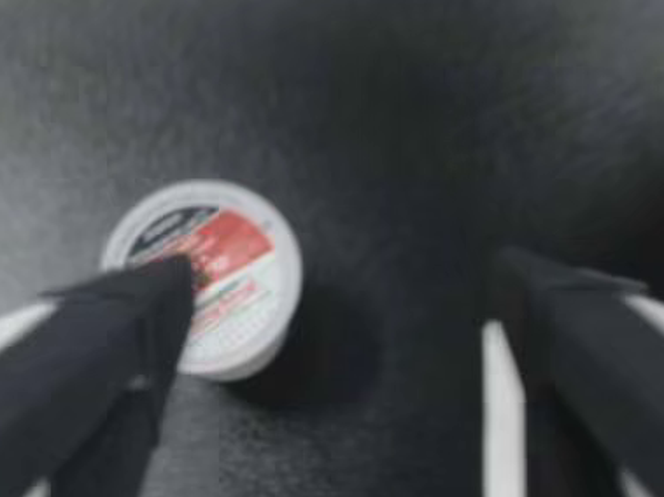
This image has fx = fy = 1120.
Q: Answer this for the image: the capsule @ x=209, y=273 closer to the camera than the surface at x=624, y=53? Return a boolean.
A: true
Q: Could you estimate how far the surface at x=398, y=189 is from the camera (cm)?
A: approx. 32.5 cm
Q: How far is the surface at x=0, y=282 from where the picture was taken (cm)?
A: approx. 31.9 cm
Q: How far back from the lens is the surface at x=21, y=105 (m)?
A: approx. 0.339 m
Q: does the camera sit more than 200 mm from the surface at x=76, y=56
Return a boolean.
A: true
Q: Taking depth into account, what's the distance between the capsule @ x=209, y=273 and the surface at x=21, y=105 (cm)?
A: approx. 9.7 cm
